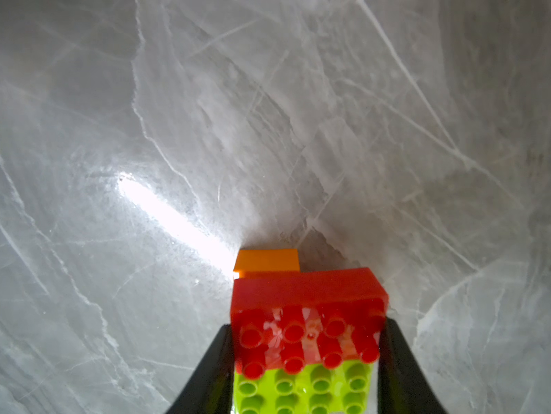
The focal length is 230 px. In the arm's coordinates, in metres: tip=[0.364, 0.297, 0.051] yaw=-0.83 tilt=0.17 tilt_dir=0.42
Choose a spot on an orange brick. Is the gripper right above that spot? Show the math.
Orange brick: at (267, 259)
Where the gripper would land: (288, 338)
Error right in the image: about -0.009 m
Error up in the image: about 0.017 m
Image right, in the arm's axes = (cos(yaw), sin(yaw)) = (cos(-0.83), sin(-0.83)) = (0.675, -0.738)
Image up, in the arm's axes = (-sin(yaw), cos(yaw)) = (0.738, 0.675)
Move = error right * image right + error up * image up = -0.009 * (0.675, -0.738) + 0.017 * (0.738, 0.675) = (0.006, 0.018) m
New position = tip + move = (0.364, 0.297) + (0.006, 0.018) = (0.370, 0.315) m
Distance to move = sqrt(0.006^2 + 0.018^2) = 0.019 m
Lined up (within 0.02 m)? 0.019 < 0.02, so yes
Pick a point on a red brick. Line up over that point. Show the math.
Red brick: at (306, 291)
Where the gripper would land: (288, 338)
Error right in the image: about 0.007 m
Error up in the image: about 0.017 m
Image right, in the arm's axes = (cos(yaw), sin(yaw)) = (cos(-0.83), sin(-0.83)) = (0.675, -0.738)
Image up, in the arm's axes = (-sin(yaw), cos(yaw)) = (0.738, 0.675)
Move = error right * image right + error up * image up = 0.007 * (0.675, -0.738) + 0.017 * (0.738, 0.675) = (0.017, 0.006) m
New position = tip + move = (0.364, 0.297) + (0.017, 0.006) = (0.381, 0.303) m
Distance to move = sqrt(0.017^2 + 0.006^2) = 0.018 m
Lined up already (within 0.02 m)? 0.018 < 0.02, so yes
